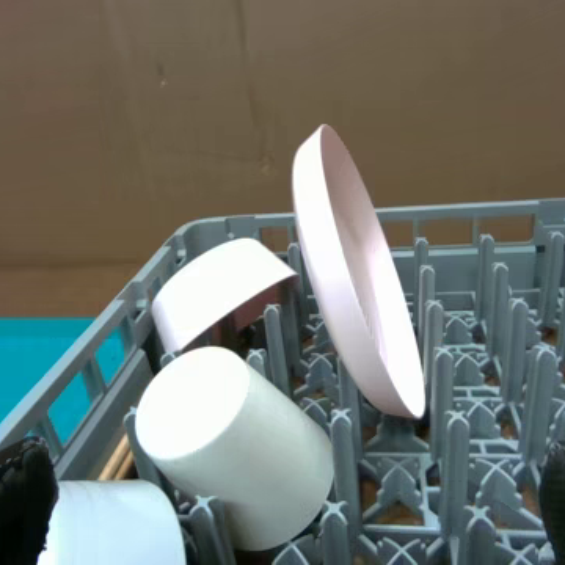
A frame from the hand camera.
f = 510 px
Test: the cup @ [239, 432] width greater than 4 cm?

Yes.

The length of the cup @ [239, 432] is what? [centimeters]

About 10.0 cm.

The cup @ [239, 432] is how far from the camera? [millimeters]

Looks like 212 mm.

